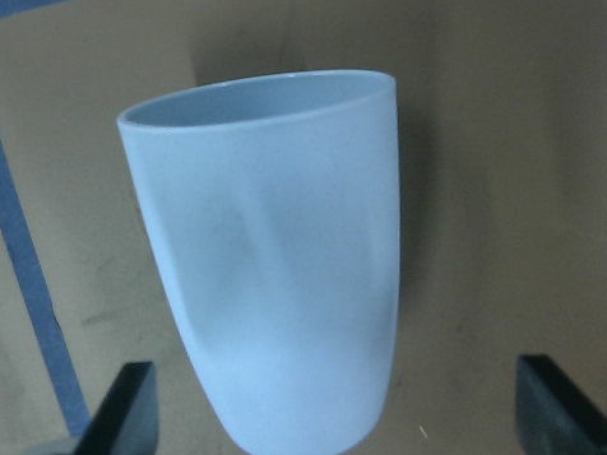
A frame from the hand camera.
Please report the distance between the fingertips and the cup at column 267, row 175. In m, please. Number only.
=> 0.061
